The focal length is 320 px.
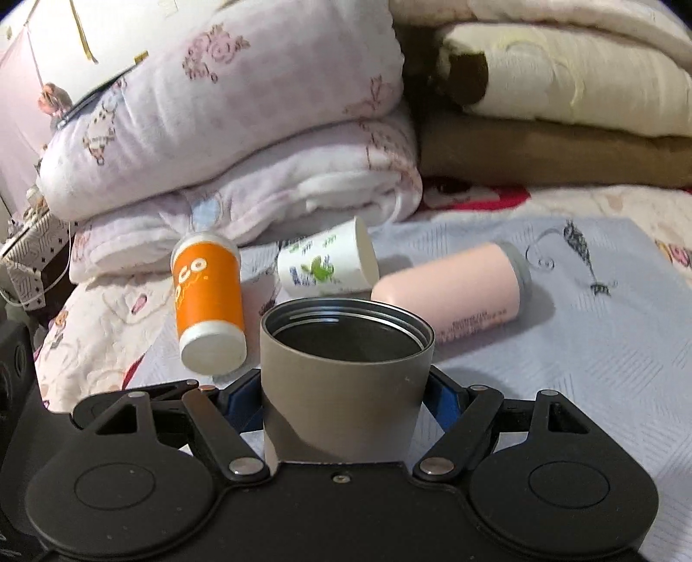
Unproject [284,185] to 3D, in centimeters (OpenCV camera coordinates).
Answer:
(-6.9, -13.1, 34.6)

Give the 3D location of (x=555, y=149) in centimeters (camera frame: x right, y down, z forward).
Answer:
(29.5, -21.0, 34.1)

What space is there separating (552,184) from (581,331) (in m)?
0.295

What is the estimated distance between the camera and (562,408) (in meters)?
0.074

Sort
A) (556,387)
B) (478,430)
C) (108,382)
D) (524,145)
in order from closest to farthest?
(478,430), (556,387), (108,382), (524,145)

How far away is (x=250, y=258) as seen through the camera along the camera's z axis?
1.283 feet

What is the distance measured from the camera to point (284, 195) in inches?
13.84

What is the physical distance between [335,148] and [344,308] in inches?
10.11

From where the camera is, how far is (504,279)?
0.659ft

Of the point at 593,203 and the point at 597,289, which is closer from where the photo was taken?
the point at 597,289

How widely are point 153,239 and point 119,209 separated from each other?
0.308ft

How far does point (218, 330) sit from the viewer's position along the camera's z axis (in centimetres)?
24.2

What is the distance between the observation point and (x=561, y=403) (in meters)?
0.076

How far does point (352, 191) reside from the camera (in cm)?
34.0

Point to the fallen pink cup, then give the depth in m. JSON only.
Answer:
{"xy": [449, 294], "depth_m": 0.207}

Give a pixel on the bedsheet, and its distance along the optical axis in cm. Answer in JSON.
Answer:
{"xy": [584, 345], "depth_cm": 19.8}

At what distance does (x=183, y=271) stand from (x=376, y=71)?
0.286 metres

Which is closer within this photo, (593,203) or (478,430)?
(478,430)

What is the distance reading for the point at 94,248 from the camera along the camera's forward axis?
409mm

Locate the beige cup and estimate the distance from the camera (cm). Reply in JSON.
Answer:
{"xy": [346, 368], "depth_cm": 10.3}
